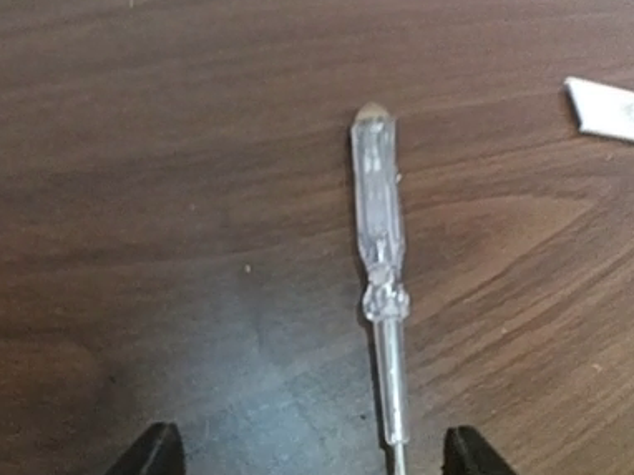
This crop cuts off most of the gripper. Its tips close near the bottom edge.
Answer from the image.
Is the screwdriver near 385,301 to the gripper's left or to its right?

To line up with the screwdriver near 385,301, the gripper must shift right.

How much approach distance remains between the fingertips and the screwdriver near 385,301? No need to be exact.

Counting only the direction the gripper points, the screwdriver near 385,301 is ahead of the jaw tips by 7 centimetres.

